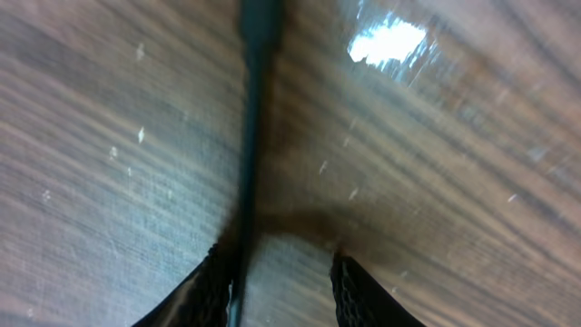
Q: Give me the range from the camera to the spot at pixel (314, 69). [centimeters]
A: 8.2 cm
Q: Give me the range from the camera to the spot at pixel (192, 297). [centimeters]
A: 6.5 cm
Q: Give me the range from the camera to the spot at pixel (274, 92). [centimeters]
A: 8.4 cm
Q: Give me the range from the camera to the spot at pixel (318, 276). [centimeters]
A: 10.4 cm
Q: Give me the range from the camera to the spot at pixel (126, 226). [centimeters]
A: 9.7 cm
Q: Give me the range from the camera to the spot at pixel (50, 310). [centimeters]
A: 10.8 cm
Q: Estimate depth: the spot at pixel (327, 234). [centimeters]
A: 9.8 cm
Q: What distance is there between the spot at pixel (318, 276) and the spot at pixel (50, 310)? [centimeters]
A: 10.0 cm
